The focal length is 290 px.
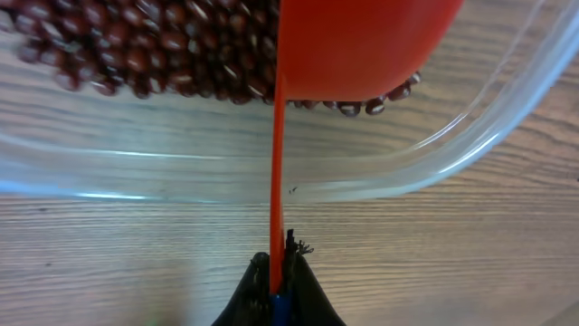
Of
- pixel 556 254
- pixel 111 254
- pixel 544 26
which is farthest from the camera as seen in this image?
pixel 556 254

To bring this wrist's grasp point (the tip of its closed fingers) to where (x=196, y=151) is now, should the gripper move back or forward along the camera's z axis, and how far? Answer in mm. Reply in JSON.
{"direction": "forward", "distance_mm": 64}

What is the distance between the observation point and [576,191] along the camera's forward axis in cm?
23.2

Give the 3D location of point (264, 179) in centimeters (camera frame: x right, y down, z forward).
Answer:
(-1.3, 1.1, 17.8)

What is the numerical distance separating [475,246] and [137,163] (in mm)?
282

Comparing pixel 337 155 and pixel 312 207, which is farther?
pixel 312 207

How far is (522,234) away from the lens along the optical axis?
262 mm

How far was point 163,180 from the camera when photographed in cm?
16.8

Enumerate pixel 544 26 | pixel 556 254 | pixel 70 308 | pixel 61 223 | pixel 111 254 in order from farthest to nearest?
pixel 556 254, pixel 70 308, pixel 111 254, pixel 61 223, pixel 544 26

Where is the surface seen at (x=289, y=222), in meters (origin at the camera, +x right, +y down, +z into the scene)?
(0.002, 0.042, 0.205)

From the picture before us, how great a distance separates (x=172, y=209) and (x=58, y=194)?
2.41 inches

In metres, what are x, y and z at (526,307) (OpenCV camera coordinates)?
(0.307, 0.186, 0.372)

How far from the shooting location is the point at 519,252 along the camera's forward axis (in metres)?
0.280

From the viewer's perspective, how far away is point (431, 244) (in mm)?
249

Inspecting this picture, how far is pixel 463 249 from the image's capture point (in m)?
0.262

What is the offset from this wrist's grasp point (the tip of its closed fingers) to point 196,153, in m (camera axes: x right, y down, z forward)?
(-0.049, -0.039, 0.065)

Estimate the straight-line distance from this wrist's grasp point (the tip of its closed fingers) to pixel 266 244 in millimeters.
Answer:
126

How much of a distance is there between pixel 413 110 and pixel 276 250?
0.120 meters

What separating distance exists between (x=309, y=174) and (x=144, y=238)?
0.389 ft

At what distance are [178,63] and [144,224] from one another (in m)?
0.130

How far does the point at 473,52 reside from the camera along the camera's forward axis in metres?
0.145

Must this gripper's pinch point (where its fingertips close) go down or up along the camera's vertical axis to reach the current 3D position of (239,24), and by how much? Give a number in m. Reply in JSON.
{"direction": "up", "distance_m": 0.077}

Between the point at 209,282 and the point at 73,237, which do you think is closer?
the point at 73,237

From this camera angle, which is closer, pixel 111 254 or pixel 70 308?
pixel 111 254

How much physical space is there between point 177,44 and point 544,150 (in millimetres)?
236

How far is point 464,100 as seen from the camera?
6.41 inches

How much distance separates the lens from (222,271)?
230 millimetres
